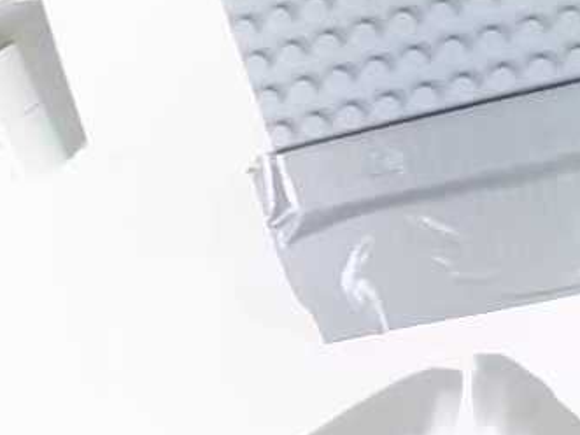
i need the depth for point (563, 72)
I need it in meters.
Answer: 0.19 m
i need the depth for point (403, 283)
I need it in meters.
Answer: 0.22 m
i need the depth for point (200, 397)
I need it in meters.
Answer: 0.25 m
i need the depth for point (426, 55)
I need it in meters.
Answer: 0.19 m
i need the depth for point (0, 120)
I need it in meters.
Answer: 0.21 m
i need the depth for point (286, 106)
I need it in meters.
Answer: 0.21 m
